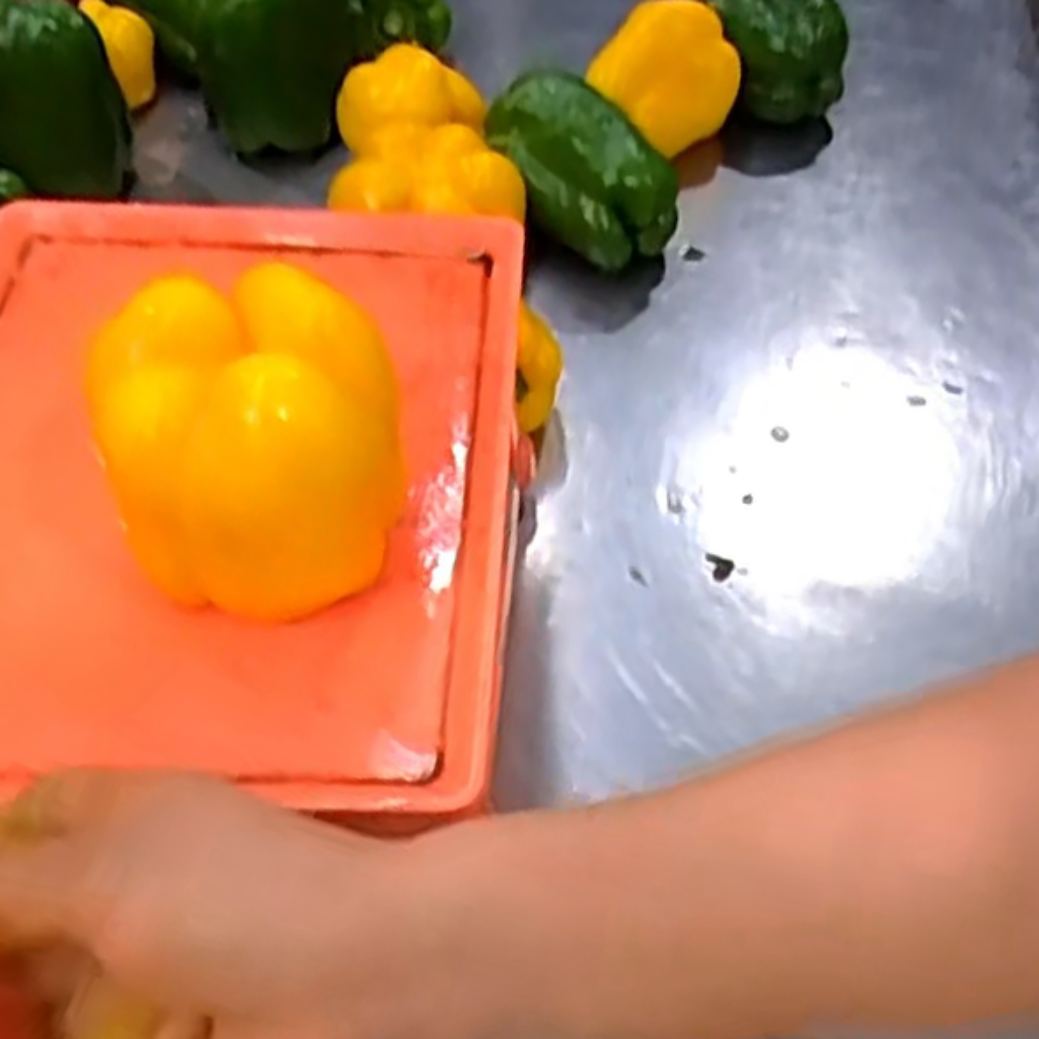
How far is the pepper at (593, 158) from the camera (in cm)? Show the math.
Edge pixels: (505, 88), (660, 254)
True size ≈ 13.7 cm
Apparent size = √((660 − 505)² + (254 − 88)²) = 227 px
Focal length ≈ 1230 px
Distance = focal length × true size ÷ apparent size = 1230 × 13.7 ÷ 227 = 74.2 cm
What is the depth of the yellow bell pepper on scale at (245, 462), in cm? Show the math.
Edge pixels: (265, 262), (265, 621)
True size ≈ 11.9 cm
Apparent size = 621 − 262 = 359 px
Distance = focal length × true size ÷ apparent size = 1230 × 11.9 ÷ 359 = 40.8 cm
